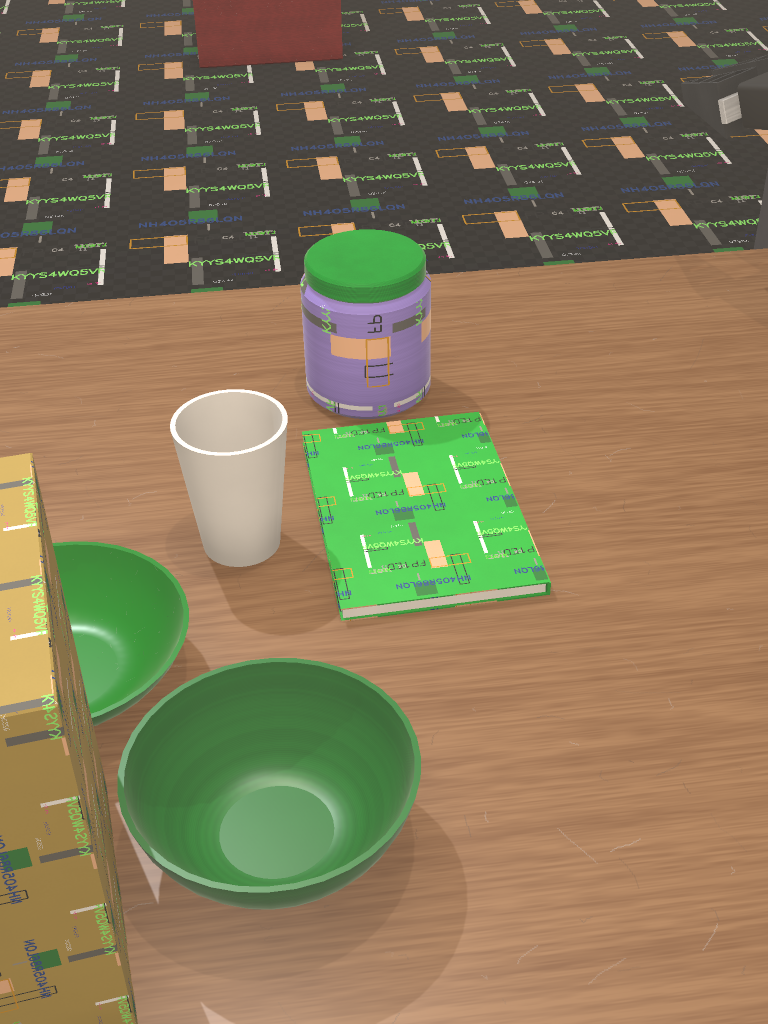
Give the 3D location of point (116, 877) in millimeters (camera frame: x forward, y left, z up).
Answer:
(600, 122, -167)

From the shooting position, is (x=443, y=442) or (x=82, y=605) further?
(x=443, y=442)

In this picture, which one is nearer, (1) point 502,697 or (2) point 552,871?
(2) point 552,871

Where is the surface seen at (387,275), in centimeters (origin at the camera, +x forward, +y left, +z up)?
(86.1, -0.2, 15.5)

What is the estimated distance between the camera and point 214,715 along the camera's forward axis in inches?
25.91

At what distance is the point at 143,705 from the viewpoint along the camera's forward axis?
707 millimetres

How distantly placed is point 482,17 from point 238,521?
3125mm

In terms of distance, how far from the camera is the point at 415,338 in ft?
2.92

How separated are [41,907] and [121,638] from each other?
0.887 feet

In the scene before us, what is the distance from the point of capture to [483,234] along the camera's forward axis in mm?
2546

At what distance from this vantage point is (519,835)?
0.64m

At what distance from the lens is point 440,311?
3.398 feet

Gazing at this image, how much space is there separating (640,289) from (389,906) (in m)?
0.61

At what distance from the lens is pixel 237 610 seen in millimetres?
766

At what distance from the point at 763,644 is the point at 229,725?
30.2cm

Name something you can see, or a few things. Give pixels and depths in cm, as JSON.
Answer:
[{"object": "bowl", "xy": [269, 781], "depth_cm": 65.9}, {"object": "book", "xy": [419, 517], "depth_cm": 81.5}]

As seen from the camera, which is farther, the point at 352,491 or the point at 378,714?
the point at 352,491

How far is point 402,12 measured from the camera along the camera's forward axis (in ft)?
11.84
